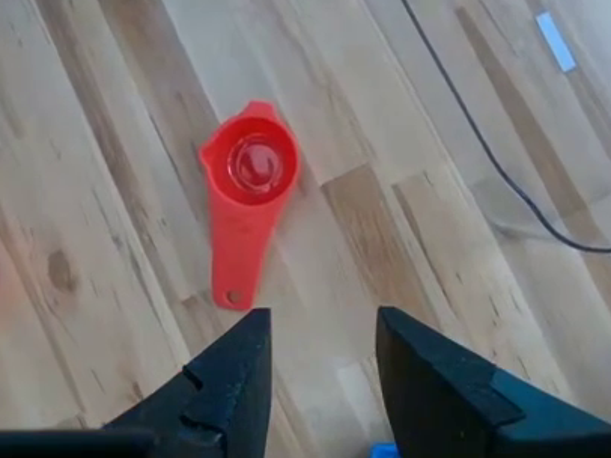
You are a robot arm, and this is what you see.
**Question:** does the gripper's pointing line pass within 2 cm of the red cup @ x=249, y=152
Reply YES or NO.
**Answer:** NO

**Question:** how much further forward from the gripper tips to the red cup
[cm]
**Answer:** 23.5 cm

